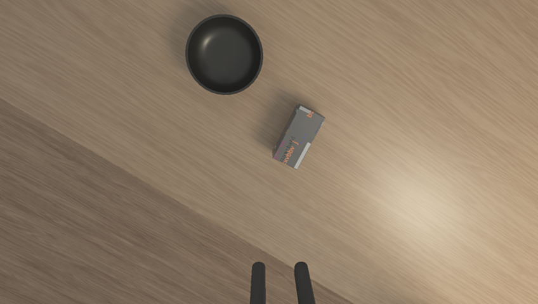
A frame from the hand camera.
[request] The box near (297, 136) left of the gripper?
[reply] Nope.
[request] Does reaching the bowl near (224, 54) mean moving the hand left or right? Use a full sentence.
[reply] With respect to the fingers, the bowl near (224, 54) is located on the left.
[request] Looking at the image, does pixel (285, 216) sit to the right of the end effector?
[reply] Yep.
[request] Along the gripper's pointing direction, would the box near (297, 136) lie beyond a 10 cm advance?
[reply] Yep.
[request] Should the end effector go left or right so it's aligned with pixel (460, 117)? Use a full sentence.
[reply] To reach pixel (460, 117), the hand has to go right.
